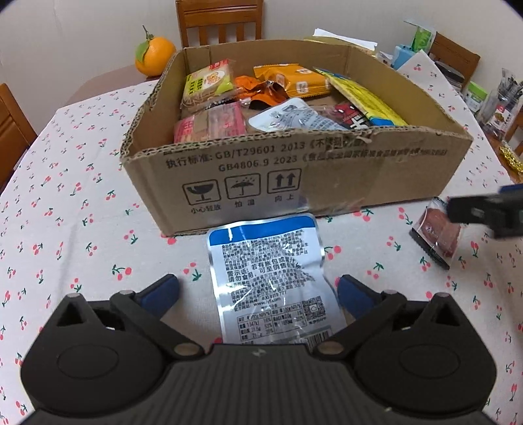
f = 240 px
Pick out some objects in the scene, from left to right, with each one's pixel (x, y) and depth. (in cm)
1. orange fruit: [152, 55]; 32.1 cm
2. cardboard box: [187, 188]; 13.1 cm
3. yellow snack packet: [216, 79]; 22.1 cm
4. orange snack packet: [271, 94]; 22.3 cm
5. yellow snack packet: [297, 80]; 24.2 cm
6. yellow snack packet: [377, 111]; 19.4 cm

